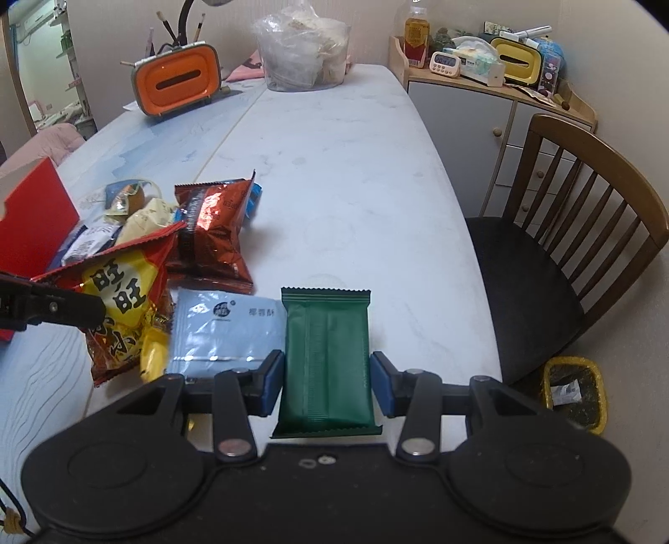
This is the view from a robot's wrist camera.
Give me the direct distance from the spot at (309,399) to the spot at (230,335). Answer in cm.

Approximately 7.5 cm.

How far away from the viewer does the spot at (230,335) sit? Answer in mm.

About 180 mm from the camera.

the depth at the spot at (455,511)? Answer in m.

0.039 m, roughly.

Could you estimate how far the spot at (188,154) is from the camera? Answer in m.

Depth: 0.405 m.

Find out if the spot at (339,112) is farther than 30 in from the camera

No.

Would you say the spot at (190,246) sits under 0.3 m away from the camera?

Yes.

